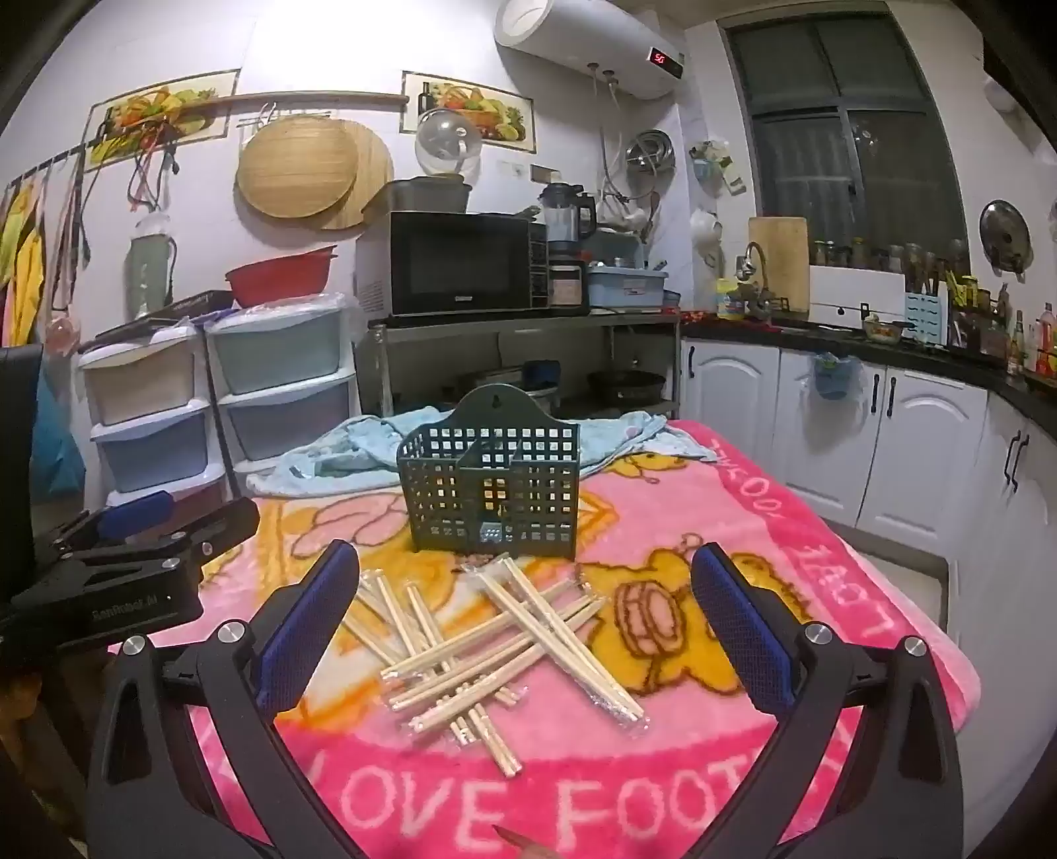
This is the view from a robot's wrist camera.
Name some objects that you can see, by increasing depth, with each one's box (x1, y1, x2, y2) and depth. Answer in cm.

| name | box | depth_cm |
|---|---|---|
| dark green plastic basket | [397, 384, 579, 559] | 37.3 |
| light blue towel | [247, 407, 717, 498] | 61.0 |
| red plastic basin | [225, 245, 336, 308] | 71.6 |
| white plastic storage bin | [207, 295, 351, 394] | 73.2 |
| white plastic storage bin | [223, 371, 353, 461] | 80.3 |
| black microwave oven | [355, 211, 549, 320] | 86.5 |
| round wooden cutting board | [237, 116, 358, 219] | 87.6 |
| blue plastic container | [813, 353, 859, 400] | 99.7 |
| round wooden cutting board | [316, 120, 394, 230] | 103.2 |
| black blender | [538, 182, 597, 315] | 115.2 |
| white plastic storage bin | [587, 266, 669, 309] | 133.2 |
| metal pot lid | [625, 129, 675, 174] | 149.6 |

